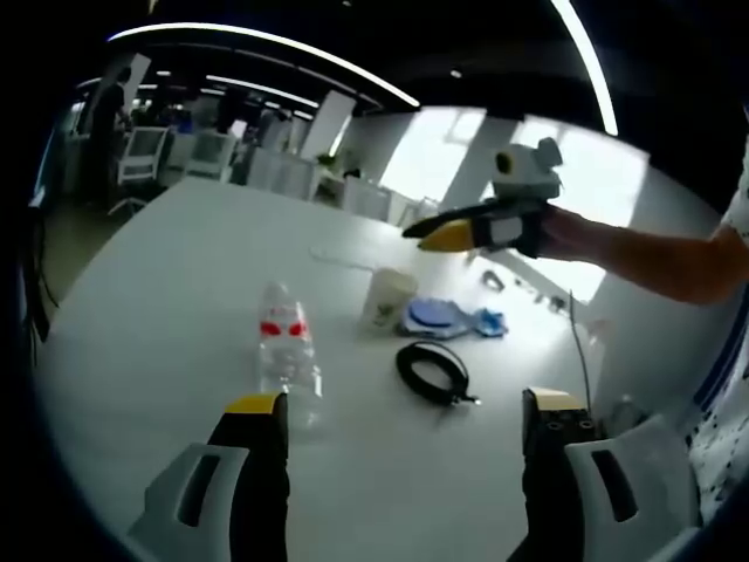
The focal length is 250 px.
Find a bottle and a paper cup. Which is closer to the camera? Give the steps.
Bottle: pixel (289, 371), depth ≈ 17.4 cm
Paper cup: pixel (393, 287), depth ≈ 33.7 cm
Depths: 17.4 < 33.7
Answer: bottle
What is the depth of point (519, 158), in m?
0.21
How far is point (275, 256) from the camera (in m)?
0.43
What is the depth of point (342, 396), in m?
0.24
